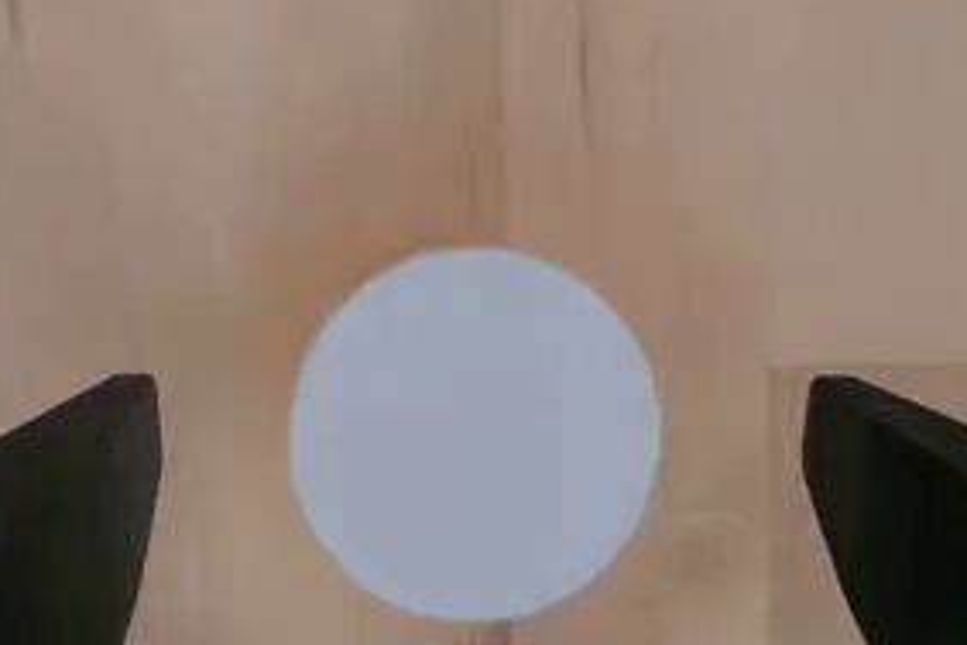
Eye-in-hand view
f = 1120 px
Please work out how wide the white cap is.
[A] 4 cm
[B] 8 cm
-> [A] 4 cm
